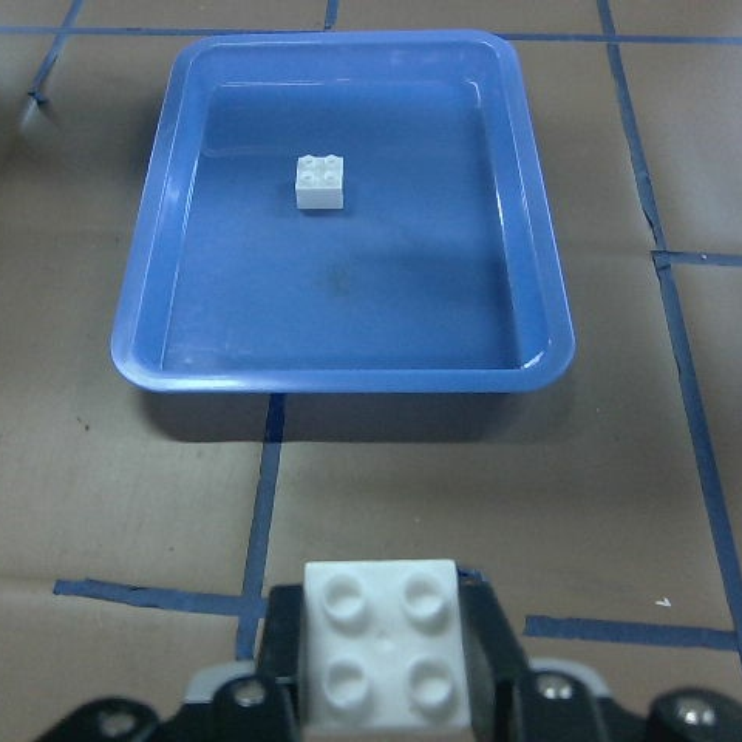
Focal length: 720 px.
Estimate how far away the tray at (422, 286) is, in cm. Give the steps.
Actual span ≈ 26.5 cm
Opposite edges: (139, 211), (547, 211)
Span in pixels = 547 − 139 = 408 px
Depth = focal length × actual span ÷ span in pixels = 720 × 26.5 ÷ 408 = 46.8 cm
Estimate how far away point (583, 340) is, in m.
0.437
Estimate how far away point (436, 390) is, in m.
0.387
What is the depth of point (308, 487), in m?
0.392
